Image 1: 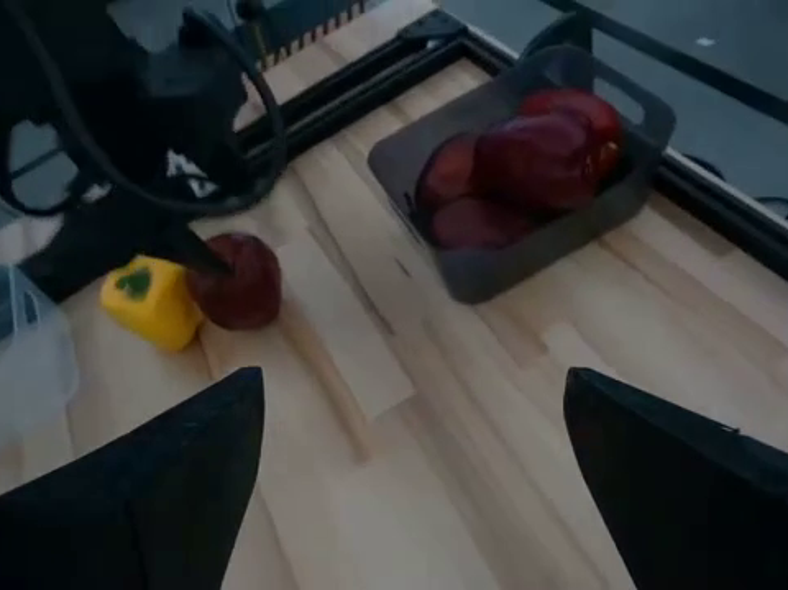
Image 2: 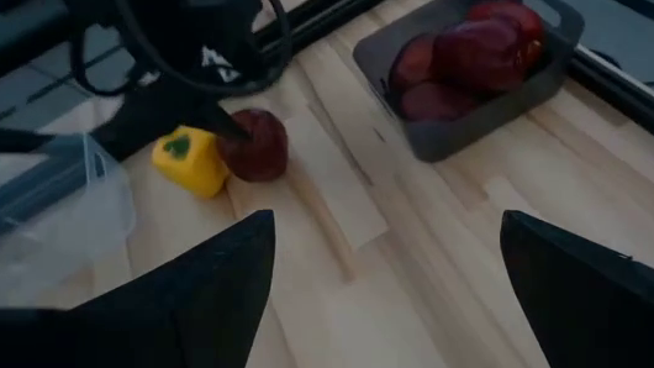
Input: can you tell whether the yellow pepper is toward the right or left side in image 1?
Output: left
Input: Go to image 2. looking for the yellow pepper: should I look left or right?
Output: left
